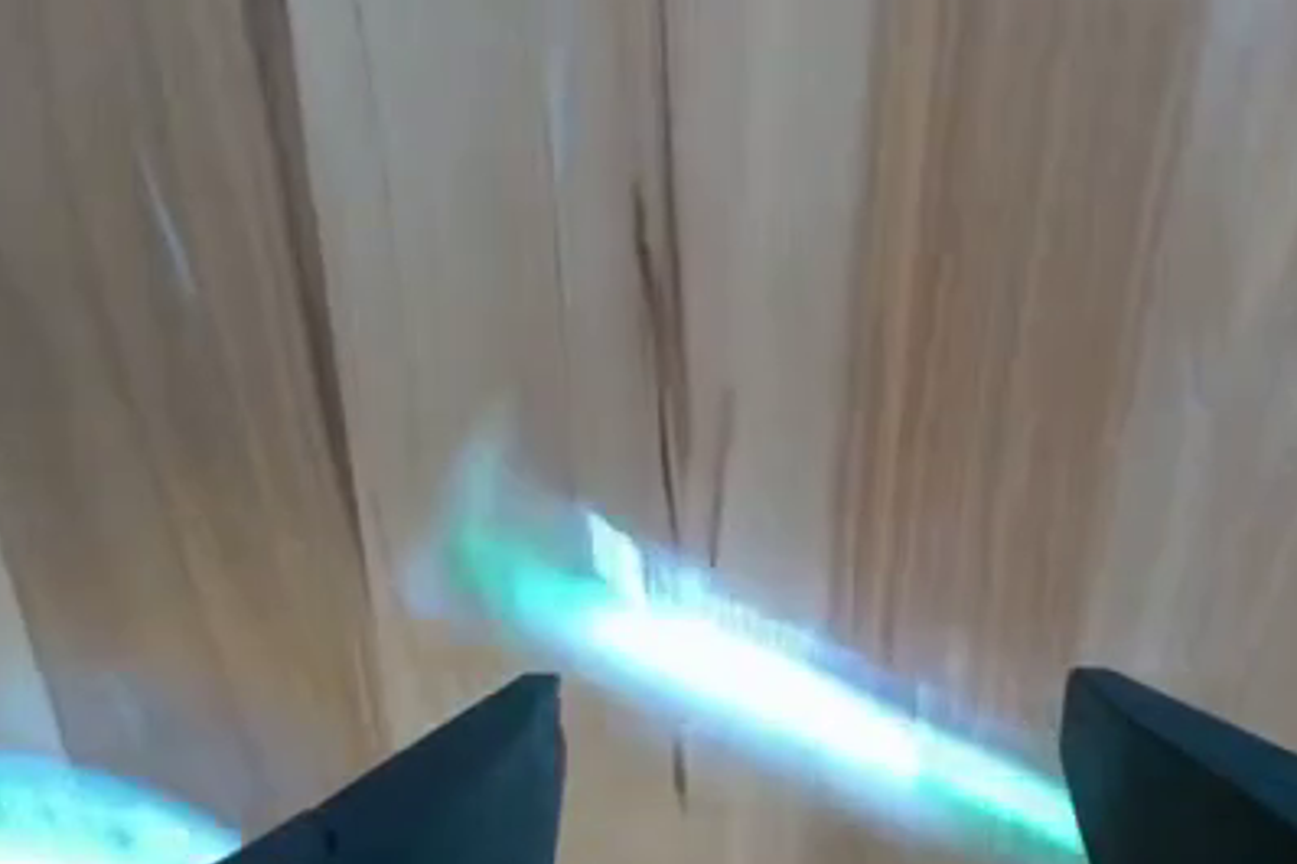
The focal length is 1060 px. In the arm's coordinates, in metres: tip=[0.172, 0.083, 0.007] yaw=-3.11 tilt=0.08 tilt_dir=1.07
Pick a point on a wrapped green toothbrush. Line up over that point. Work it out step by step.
Wrapped green toothbrush: pixel (744, 676)
Where the gripper would land: (828, 652)
Error right in the picture ≈ -0.009 m
Error up in the picture ≈ -0.004 m
Picture right, in the arm's axes = (cos(yaw), sin(yaw)) = (cos(-3.11), sin(-3.11)) = (-1.000, -0.032)
Picture up, in the arm's axes = (-sin(yaw), cos(yaw)) = (0.032, -1.000)
Move = error right · picture right + error up · picture up = -0.009 · (-1.000, -0.032) + (-0.004) · (0.032, -1.000) = (0.009, 0.004) m
Goal = tip + move = (0.172, 0.083) + (0.009, 0.004) = (0.181, 0.087) m
Length of the move = √(0.009² + 0.004²) = 0.010 m
Lined up already (within 0.02 m)? 0.010 < 0.02, so yes
